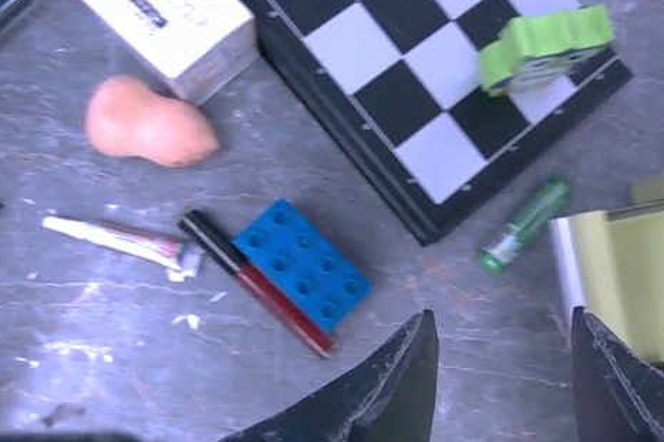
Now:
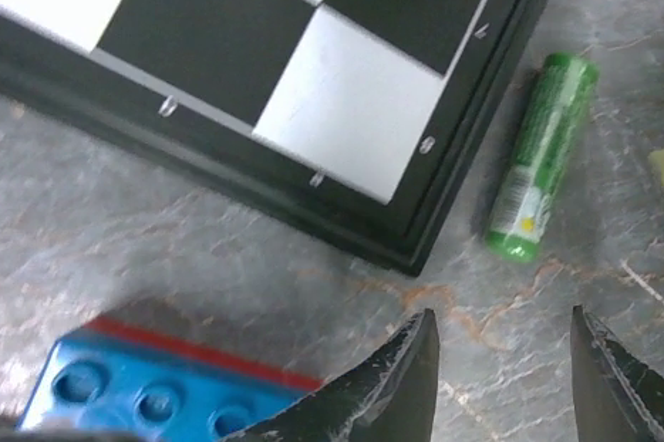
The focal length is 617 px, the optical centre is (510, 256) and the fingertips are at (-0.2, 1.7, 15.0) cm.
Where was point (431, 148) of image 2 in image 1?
[468, 190]
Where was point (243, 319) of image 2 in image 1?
[345, 237]
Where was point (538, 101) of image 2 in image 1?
[533, 196]
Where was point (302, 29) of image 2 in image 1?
[433, 117]
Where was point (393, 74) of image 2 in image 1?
[463, 150]
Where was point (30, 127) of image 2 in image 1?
[301, 115]
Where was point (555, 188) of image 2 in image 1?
[524, 241]
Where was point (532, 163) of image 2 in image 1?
[518, 224]
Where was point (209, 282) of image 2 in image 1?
[338, 213]
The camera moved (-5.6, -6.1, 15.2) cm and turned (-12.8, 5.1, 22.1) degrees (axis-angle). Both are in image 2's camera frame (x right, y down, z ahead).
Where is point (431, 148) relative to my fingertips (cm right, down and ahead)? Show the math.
Same point in image 1: (468, 190)
Lens distortion: small
Without the rotation = (468, 190) rotated by (12.8, -5.1, -22.1) degrees = (360, 80)
Disparity in x = 360 - 431 = -71 px
Pixels from centre = 360 - 510 = -150 px
Depth = (focal length × move right - pixels from centre × move ahead) / disparity = (617 × (-5.6) - (-150) × 15.2) / (-71) = (-3455.2 - (-2280)) / (-71) = -1175.2 / (-71) = 16.6 cm
Right of the camera = (x - centre x) × depth / focal length = (431 - 510) × 16.6 / 617 = -2.1 cm
Down from the camera = (y - centre y) × depth / focal length = (148 - 256) × 16.6 / 617 = -2.9 cm
Offset = (right, down, depth) - fingertips = (-2.1, -2.9, 16.6) - (-0.2, 1.7, 15.0) = (-1.9, -4.6, 1.6) cm
Between the fingers? no
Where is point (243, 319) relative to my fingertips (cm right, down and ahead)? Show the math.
Same point in image 1: (345, 237)
Lens distortion: small
Without the rotation = (345, 237) rotated by (12.8, -5.1, -22.1) degrees = (260, 175)
Disparity in y = 175 - 319 = -144 px
Pixels from centre = 175 - 256 = -81 px
Depth = (focal length × move down - pixels from centre × move ahead) / disparity = (617 × (-6.1) - (-81) × 15.2) / (-144) = (-3763.7 - (-1231.2)) / (-144) = -2532.5 / (-144) = 17.6 cm
Right of the camera = (x - centre x) × depth / focal length = (243 - 510) × 17.6 / 617 = -7.6 cm
Down from the camera = (y - centre y) × depth / focal length = (319 - 256) × 17.6 / 617 = 1.8 cm
Offset = (right, down, depth) - fingertips = (-7.6, 1.8, 17.6) - (-0.2, 1.7, 15.0) = (-7.4, 0.1, 2.6) cm
Between the fingers? no
